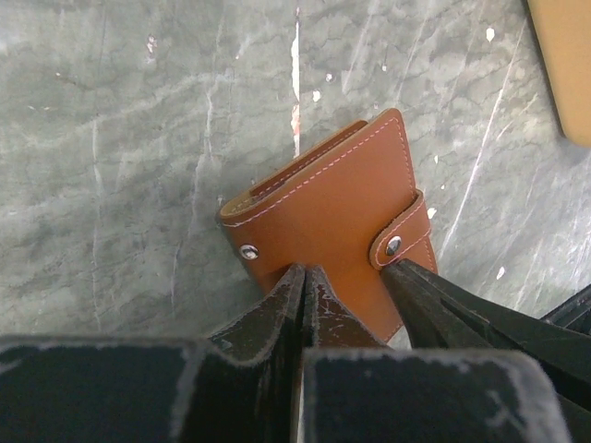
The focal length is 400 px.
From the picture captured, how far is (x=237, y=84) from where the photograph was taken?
13.0cm

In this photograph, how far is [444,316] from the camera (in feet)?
0.436

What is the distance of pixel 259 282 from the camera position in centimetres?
14.7

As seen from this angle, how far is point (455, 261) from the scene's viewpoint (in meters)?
0.234

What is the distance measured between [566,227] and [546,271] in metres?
0.041

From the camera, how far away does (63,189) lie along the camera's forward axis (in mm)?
112

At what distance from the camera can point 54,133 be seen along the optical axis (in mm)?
107

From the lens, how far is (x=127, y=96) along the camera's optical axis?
114 millimetres

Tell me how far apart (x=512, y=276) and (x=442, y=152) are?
0.475ft

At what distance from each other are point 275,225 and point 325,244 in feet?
0.078

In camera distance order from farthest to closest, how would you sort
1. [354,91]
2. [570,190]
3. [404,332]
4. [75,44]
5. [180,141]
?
[570,190], [404,332], [354,91], [180,141], [75,44]

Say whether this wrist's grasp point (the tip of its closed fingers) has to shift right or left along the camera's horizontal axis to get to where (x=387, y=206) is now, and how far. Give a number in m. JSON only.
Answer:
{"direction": "right", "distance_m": 0.034}

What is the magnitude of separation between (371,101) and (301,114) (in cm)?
3.5

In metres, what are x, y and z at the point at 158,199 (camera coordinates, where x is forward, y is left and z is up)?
(0.127, 0.042, 0.007)

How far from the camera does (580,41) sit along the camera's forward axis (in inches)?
7.56

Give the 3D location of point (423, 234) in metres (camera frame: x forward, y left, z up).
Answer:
(0.180, -0.059, -0.006)

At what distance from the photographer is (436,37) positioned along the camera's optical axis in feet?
0.570

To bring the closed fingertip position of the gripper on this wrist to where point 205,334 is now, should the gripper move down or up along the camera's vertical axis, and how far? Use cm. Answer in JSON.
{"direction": "down", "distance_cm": 2.4}

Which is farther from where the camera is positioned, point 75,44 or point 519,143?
point 519,143

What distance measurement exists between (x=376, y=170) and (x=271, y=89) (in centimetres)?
5.0

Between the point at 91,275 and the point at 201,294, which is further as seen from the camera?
the point at 201,294

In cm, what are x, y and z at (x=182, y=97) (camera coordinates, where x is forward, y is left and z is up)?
(12.2, 3.4, 3.7)

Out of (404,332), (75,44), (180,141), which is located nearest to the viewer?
(75,44)

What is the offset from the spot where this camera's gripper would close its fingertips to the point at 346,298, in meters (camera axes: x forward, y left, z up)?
(0.015, -0.017, -0.014)

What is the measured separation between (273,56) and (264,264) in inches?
2.78

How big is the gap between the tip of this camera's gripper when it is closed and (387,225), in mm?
41

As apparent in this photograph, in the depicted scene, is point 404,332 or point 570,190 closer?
point 404,332
